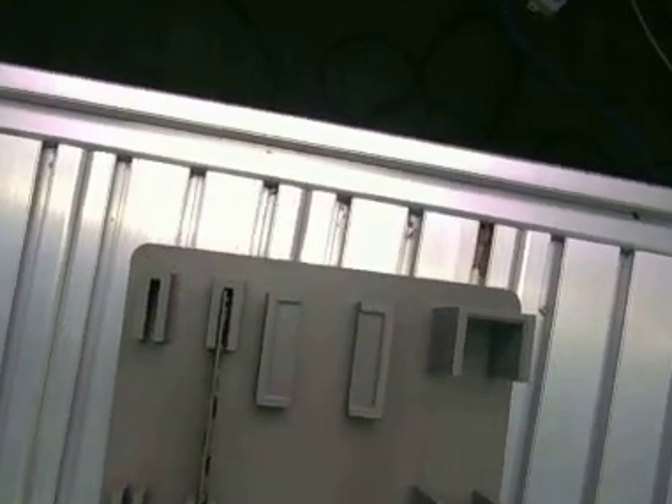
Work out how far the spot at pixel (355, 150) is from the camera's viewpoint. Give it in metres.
0.383

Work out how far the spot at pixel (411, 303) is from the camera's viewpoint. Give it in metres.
0.374

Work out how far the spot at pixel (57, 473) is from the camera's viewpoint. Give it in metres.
0.344

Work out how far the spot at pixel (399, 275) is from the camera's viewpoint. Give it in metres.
0.374

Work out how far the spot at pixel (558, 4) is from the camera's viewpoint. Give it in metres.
1.317

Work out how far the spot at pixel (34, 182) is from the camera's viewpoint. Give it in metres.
0.357

